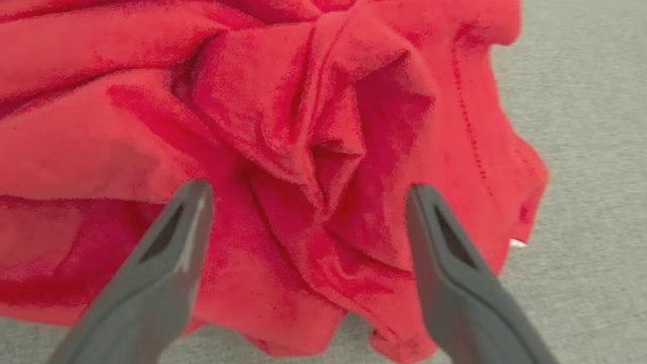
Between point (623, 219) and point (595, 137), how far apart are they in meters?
0.048

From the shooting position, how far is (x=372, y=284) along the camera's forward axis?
14.2 cm

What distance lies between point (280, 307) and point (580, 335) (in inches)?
5.47

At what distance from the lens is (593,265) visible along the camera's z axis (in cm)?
22.6

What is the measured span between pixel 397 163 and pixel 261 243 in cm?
4.3

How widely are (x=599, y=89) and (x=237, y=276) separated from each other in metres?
0.252

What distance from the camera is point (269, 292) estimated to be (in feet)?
0.459

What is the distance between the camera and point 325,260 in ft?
0.451

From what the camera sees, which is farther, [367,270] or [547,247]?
[547,247]

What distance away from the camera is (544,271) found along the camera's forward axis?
0.218 m

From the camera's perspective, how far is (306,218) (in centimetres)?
13.3

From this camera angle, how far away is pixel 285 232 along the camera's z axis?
0.135 m

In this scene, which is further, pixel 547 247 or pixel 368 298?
pixel 547 247

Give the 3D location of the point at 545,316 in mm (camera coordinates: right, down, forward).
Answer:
(91, 56, 208)

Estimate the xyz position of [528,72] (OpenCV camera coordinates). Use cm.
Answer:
(11.4, -6.1, 27.7)

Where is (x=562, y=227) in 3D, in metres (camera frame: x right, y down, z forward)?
(0.110, 0.021, 0.231)

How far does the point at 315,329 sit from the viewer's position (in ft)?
0.481

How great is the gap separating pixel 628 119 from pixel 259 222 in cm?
24.5

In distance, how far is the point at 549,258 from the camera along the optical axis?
0.222m

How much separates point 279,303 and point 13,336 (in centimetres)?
10.1
